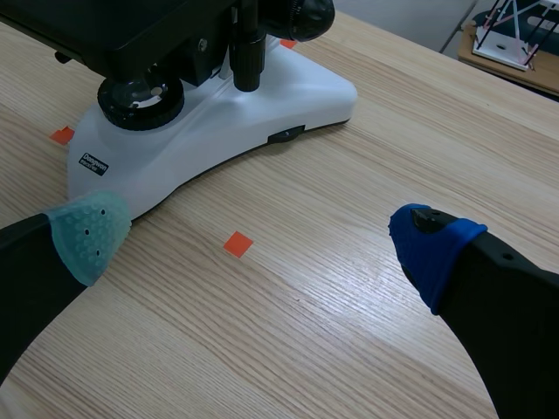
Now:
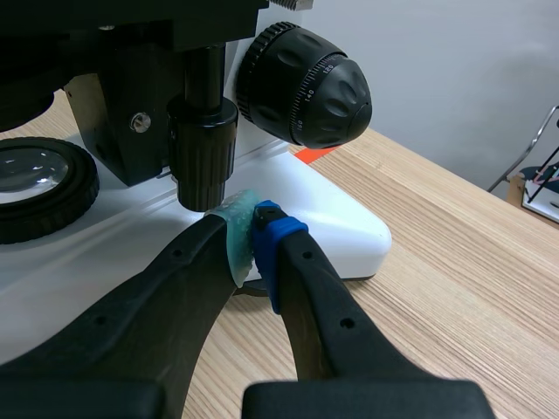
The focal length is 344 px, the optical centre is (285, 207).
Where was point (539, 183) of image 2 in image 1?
[487, 28]
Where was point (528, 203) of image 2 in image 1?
[477, 50]
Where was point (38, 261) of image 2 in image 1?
[172, 135]
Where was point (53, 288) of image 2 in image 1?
[183, 148]
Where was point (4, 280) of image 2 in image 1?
[162, 146]
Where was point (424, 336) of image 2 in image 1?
[384, 149]
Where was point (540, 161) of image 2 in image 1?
[489, 6]
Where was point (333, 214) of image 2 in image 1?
[318, 82]
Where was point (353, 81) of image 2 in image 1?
out of view
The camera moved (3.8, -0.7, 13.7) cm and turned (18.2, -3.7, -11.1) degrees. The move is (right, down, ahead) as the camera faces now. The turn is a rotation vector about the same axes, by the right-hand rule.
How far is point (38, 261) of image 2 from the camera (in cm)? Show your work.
In image 1: (172, 135)
Lens distortion: small
Without the rotation = (172, 135) rotated by (-18.2, 3.7, 11.1) degrees = (203, 228)
Shift in x = 203 - 38 = 165 px
Pixels from centre = 203 - 285 = -82 px
Depth = (focal length · move right - pixels from centre · move ahead) / shift = (344 · 3.8 - (-82) · 13.7) / 165 = (1307.2 - (-1123.4)) / 165 = 2430.6 / 165 = 14.7 cm
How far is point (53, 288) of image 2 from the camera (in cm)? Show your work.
In image 1: (183, 148)
Lens distortion: small
Without the rotation = (183, 148) rotated by (-18.2, 3.7, 11.1) degrees = (210, 242)
Shift in x = 210 - 53 = 157 px
Pixels from centre = 210 - 285 = -75 px
Depth = (focal length · move right - pixels from centre · move ahead) / shift = (344 · 3.8 - (-75) · 13.7) / 157 = (1307.2 - (-1027.5)) / 157 = 2334.7 / 157 = 14.9 cm
